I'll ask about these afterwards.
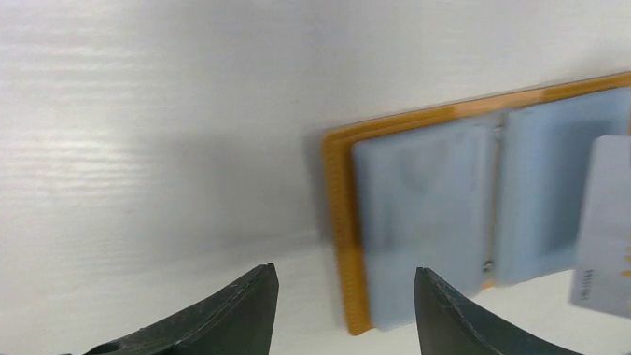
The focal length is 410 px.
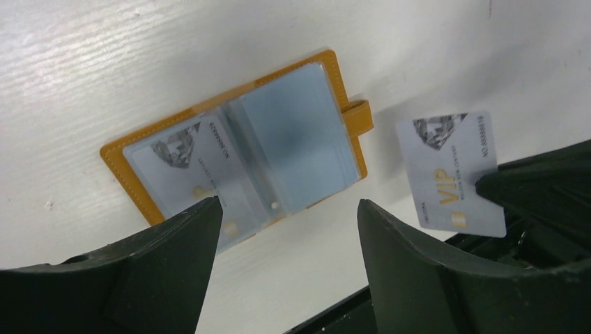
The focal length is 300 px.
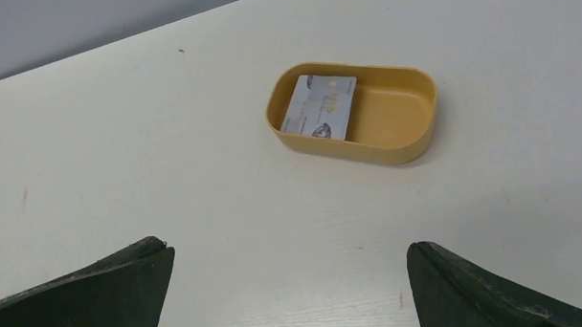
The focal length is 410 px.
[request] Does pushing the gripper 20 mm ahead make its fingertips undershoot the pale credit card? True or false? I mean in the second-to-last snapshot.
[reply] True
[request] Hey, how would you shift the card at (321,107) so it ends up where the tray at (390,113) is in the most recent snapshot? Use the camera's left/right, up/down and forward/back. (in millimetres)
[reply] 79 to the right, 7 down, 3 back
